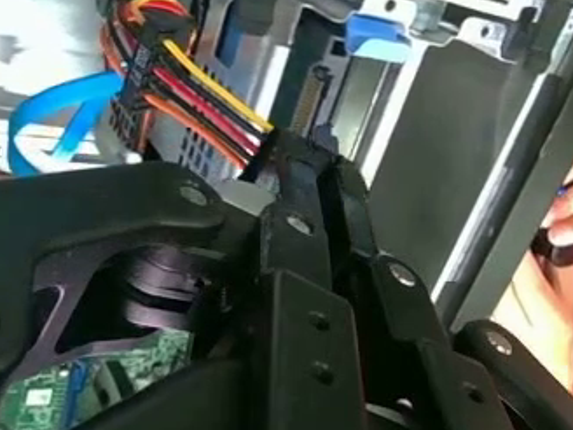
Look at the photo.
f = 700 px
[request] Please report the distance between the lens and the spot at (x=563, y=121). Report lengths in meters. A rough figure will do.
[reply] 0.21 m
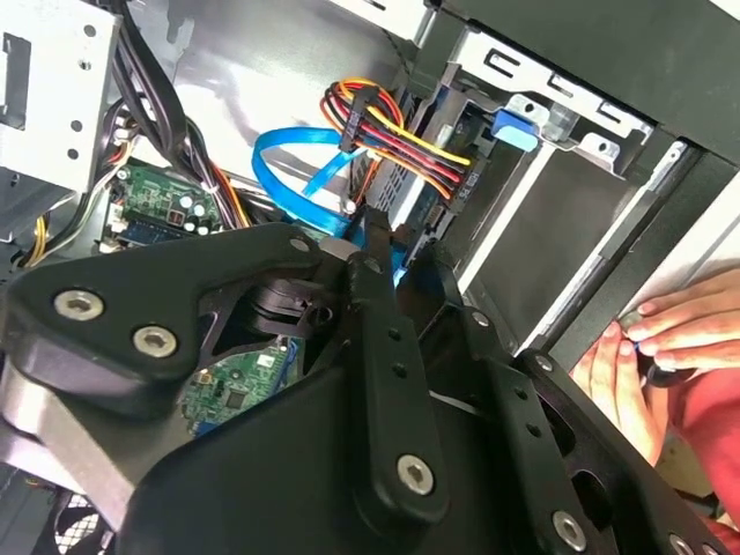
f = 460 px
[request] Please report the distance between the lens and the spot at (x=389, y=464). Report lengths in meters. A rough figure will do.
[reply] 0.06 m
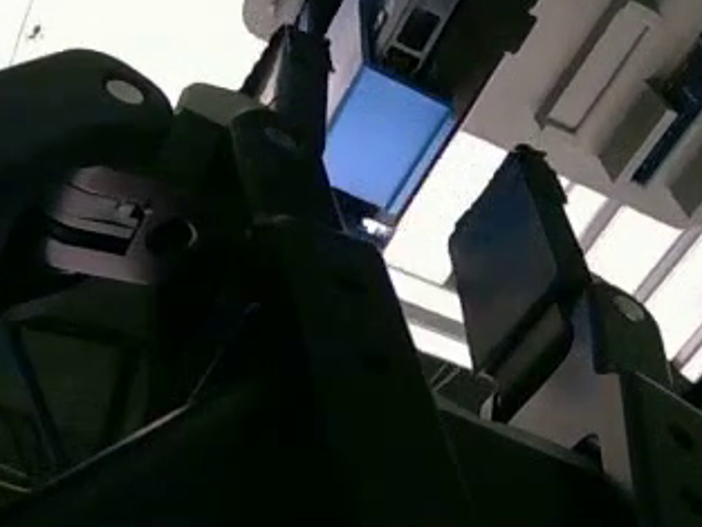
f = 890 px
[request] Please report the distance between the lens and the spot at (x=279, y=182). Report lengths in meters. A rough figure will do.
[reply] 0.10 m
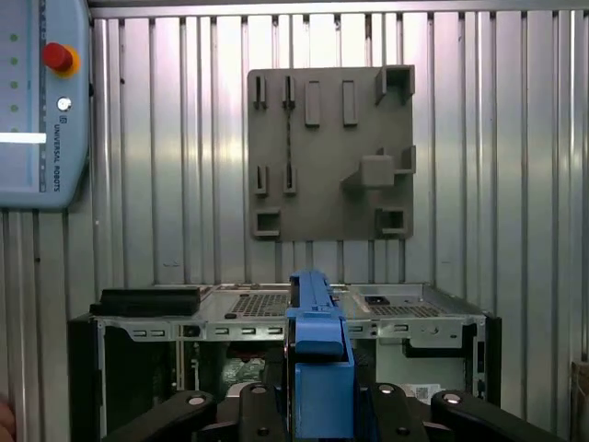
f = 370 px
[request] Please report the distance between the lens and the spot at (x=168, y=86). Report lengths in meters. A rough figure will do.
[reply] 0.47 m
